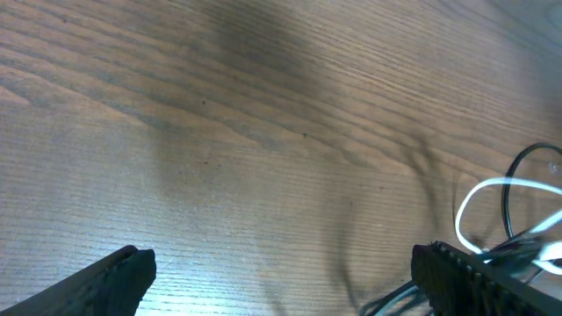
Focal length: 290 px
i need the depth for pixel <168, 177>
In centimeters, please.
21 cm

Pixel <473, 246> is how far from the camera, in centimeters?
31 cm

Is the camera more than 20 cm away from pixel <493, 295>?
nope

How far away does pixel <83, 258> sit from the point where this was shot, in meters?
0.19 m

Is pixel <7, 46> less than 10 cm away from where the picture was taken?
nope

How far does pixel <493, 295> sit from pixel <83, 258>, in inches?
9 in

